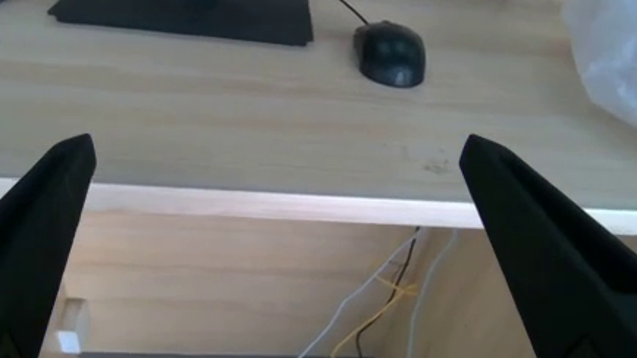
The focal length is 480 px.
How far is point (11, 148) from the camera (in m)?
0.239
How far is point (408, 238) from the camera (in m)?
0.879
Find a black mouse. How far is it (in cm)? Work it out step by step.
Position in the image: (388, 43)
Edge pixels: (357, 54), (424, 54)
Size in pixels = 424 - 357 = 67 px
Actual size ≈ 5.0 cm
Distance = focal length * actual size / size in pixels = 480 * 5.0 / 67 = 35.8 cm
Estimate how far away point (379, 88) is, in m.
0.341
